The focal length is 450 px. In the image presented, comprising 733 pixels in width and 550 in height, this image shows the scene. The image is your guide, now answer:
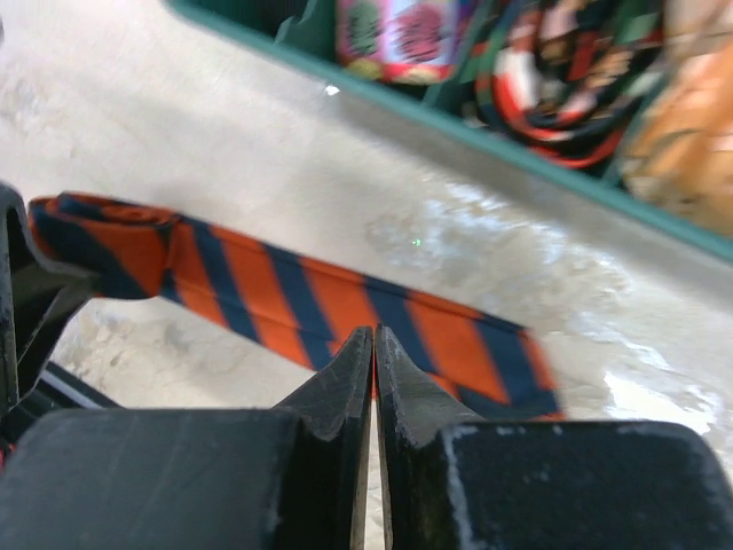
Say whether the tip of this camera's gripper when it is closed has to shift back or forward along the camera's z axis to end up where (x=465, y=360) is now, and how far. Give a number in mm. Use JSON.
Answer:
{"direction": "forward", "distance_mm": 75}

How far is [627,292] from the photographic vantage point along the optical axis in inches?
7.85

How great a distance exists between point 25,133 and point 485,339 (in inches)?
13.48

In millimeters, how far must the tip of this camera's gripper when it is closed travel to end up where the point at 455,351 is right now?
88

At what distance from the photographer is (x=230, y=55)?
251 millimetres

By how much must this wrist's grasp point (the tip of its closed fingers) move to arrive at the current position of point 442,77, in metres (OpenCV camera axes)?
(0.026, -0.092, 0.012)

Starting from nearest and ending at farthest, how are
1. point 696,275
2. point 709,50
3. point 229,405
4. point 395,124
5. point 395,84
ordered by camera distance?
point 709,50
point 395,84
point 696,275
point 395,124
point 229,405

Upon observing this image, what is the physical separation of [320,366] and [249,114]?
0.635 feet

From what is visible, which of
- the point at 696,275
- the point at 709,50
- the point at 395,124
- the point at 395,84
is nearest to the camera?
the point at 709,50

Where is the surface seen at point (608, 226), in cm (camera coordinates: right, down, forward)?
(10.3, -2.5, 19.9)

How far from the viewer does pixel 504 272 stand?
0.217 metres

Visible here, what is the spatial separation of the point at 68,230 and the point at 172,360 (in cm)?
11.3

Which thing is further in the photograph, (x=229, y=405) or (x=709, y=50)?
(x=229, y=405)

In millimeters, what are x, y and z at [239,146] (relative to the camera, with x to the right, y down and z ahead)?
(-78, -78, 257)

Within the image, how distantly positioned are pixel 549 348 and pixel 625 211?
0.107 m

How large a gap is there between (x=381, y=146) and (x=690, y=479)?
215 millimetres

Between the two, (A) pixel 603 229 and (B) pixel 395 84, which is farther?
(A) pixel 603 229

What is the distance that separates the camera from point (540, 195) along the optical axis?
0.677ft

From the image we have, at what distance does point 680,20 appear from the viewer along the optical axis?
116mm

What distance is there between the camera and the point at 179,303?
0.928ft

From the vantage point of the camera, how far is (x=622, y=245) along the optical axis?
0.198 m

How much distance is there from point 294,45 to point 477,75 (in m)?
0.066

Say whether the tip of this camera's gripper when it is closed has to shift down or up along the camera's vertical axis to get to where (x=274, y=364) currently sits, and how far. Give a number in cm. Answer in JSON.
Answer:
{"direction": "down", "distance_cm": 3.2}

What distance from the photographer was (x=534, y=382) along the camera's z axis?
8.49 inches

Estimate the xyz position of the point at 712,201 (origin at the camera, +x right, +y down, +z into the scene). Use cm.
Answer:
(10.8, -2.6, 14.3)

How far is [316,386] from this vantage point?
94 millimetres

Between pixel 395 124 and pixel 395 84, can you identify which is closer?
pixel 395 84
